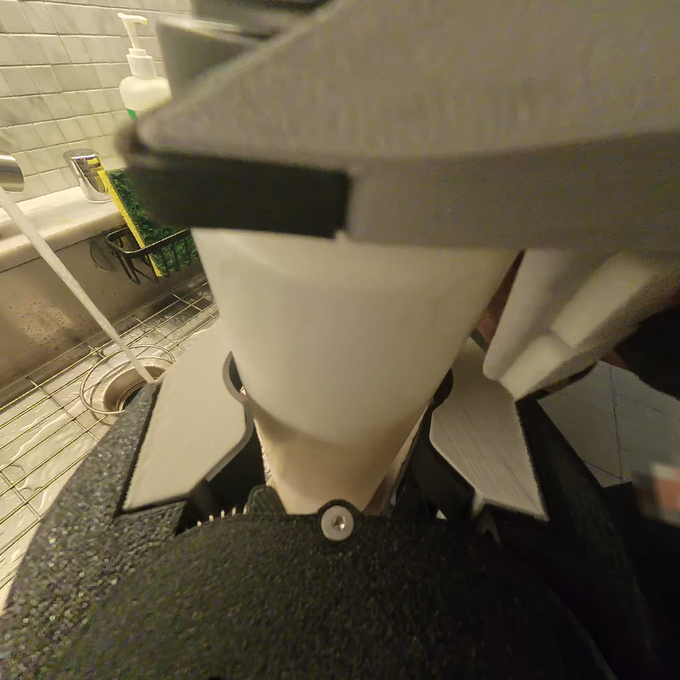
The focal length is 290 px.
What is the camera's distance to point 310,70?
0.031 metres

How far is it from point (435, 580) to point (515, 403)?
0.182ft

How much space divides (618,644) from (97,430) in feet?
1.628

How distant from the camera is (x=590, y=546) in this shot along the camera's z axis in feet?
0.172

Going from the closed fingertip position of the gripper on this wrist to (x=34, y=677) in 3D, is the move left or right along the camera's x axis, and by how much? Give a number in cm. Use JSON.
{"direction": "left", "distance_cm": 4.2}

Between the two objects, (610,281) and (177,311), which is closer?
(610,281)

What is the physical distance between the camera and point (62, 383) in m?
0.412

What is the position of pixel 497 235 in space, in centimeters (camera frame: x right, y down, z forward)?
(1.9, -1.3, 3.5)

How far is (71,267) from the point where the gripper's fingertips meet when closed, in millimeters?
455

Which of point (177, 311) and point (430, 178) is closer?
point (430, 178)

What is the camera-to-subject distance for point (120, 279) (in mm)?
461

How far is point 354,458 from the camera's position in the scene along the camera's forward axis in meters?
0.094

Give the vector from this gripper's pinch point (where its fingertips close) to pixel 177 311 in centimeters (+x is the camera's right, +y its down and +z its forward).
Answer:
(-29.8, -3.8, 37.2)

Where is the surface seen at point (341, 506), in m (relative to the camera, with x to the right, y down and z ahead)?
(0.000, 0.034, 0.058)

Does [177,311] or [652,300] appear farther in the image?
[177,311]

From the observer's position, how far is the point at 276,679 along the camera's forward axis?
37mm

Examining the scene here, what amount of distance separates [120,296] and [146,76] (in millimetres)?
317

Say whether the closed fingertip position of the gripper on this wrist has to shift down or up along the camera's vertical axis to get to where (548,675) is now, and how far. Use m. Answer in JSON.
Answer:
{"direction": "down", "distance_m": 0.058}

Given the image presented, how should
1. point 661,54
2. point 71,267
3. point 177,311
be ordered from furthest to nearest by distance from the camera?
1. point 177,311
2. point 71,267
3. point 661,54

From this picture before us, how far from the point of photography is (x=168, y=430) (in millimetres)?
73

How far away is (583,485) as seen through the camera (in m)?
0.062

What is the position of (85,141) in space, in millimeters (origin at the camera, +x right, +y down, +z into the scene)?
(-396, -310, 444)

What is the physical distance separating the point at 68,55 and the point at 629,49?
655mm

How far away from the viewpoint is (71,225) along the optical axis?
380 millimetres

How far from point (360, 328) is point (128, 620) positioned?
0.055 m

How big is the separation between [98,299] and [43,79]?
0.968 feet

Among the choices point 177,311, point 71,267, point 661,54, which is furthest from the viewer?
point 177,311
